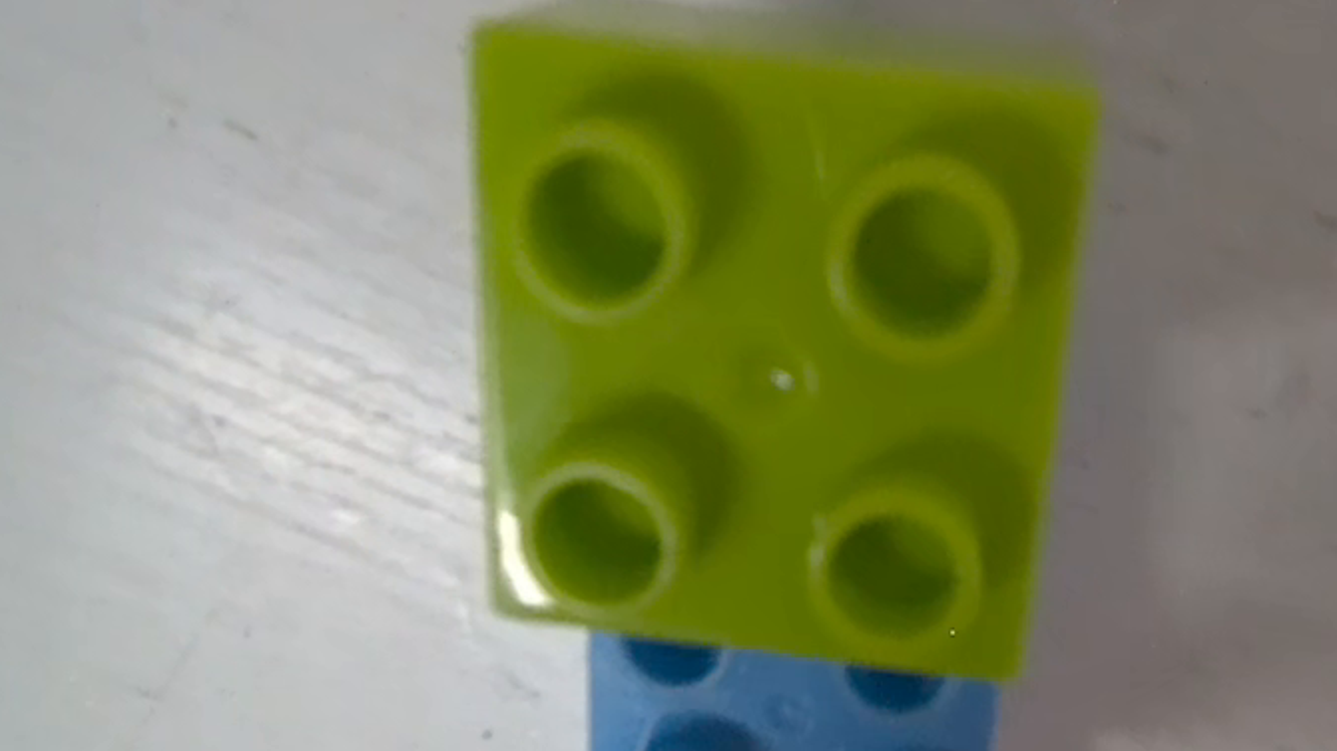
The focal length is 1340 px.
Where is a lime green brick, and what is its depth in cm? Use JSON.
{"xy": [776, 214], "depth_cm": 6.9}
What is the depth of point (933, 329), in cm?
7.0
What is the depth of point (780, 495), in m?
0.07
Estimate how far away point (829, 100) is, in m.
0.07
